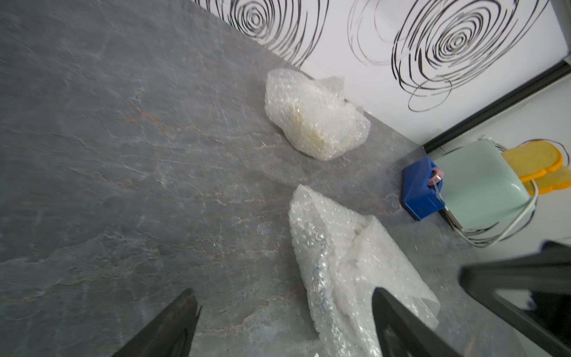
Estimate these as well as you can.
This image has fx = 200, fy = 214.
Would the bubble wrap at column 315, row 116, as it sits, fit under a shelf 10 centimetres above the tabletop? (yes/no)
Yes

